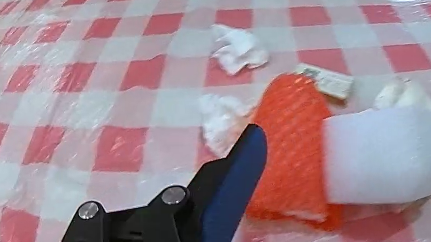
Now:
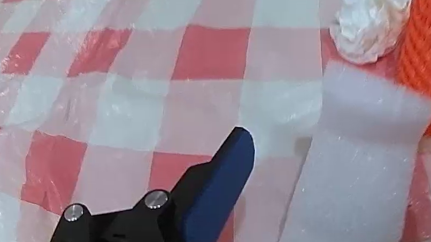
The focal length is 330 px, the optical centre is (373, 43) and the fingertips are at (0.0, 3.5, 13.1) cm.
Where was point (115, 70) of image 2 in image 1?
[55, 162]
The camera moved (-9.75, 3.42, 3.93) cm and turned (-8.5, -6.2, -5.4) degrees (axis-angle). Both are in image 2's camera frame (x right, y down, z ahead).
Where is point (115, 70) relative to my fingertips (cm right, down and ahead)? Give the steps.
In image 1: (55, 162)
Lens distortion: too large to triangulate
Estimated depth ≈ 19.4 cm
Right of the camera ≈ -19.6 cm
Down from the camera ≈ 2.1 cm
From the fingertips = (right, down, depth) − fingertips = (-19.6, 2.1, 19.4) − (0.0, 3.5, 13.1) = (-19.6, -1.4, 6.3) cm
Between the fingers? no
